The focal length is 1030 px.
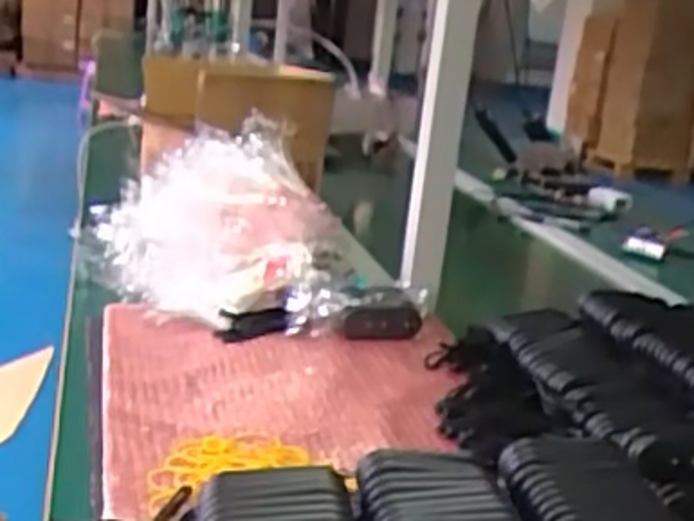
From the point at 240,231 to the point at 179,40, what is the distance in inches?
62.27

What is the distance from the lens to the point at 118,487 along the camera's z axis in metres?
0.787

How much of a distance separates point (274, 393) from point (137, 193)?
416 mm

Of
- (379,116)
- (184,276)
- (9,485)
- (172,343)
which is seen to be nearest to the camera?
(172,343)

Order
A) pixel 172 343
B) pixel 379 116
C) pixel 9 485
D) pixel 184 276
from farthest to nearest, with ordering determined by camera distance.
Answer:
pixel 379 116 > pixel 9 485 > pixel 184 276 > pixel 172 343

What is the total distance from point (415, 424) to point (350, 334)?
223 mm

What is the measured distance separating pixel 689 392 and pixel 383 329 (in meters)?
0.337

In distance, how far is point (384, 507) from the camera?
0.653 metres

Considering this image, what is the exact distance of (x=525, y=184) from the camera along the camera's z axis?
8.032 feet

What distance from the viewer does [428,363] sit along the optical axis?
3.644 ft

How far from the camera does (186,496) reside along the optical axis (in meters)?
0.776

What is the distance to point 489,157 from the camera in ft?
8.730

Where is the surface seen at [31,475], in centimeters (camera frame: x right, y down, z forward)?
(-44.8, 30.4, 147.0)

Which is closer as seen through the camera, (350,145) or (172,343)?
(172,343)

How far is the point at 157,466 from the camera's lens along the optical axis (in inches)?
32.55

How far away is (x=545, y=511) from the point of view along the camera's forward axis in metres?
0.694

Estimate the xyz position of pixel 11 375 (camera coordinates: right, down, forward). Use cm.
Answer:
(-45.5, 15.7, 140.7)

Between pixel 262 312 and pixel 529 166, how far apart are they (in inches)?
55.09

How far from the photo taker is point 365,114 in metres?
2.651

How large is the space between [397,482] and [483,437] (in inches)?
10.20

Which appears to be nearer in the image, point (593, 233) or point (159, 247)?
point (159, 247)

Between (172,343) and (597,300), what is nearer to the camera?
(172,343)

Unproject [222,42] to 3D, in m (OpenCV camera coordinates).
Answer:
(-0.329, -0.577, 2.739)
